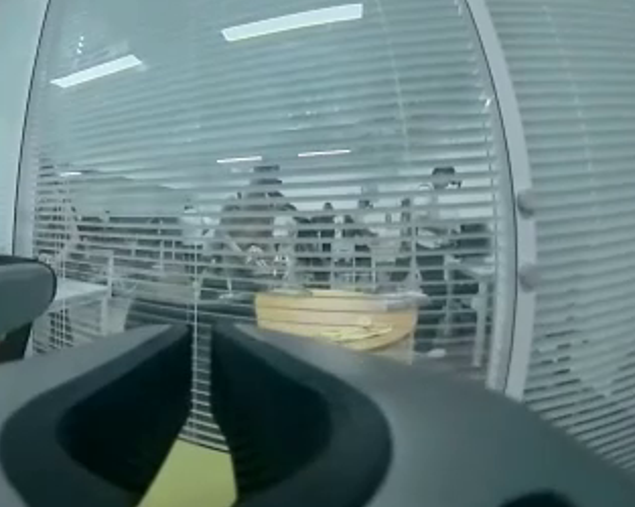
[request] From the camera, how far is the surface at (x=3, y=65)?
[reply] 496 mm
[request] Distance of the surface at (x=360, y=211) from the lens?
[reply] 491 mm
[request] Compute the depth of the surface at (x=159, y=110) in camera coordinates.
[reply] 495 mm
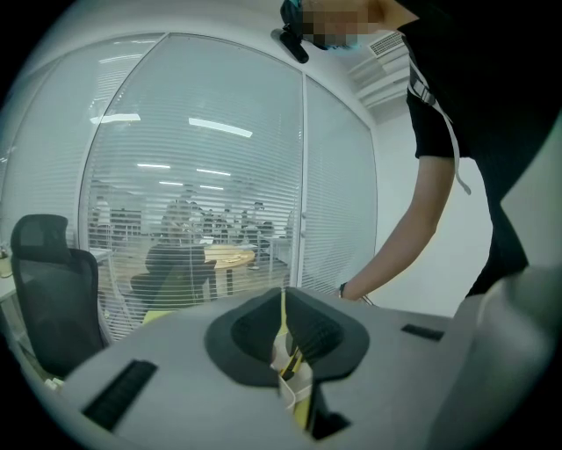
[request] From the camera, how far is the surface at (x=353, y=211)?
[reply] 1069 mm
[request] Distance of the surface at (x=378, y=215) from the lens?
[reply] 1263 mm
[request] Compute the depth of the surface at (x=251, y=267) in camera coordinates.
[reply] 612 mm
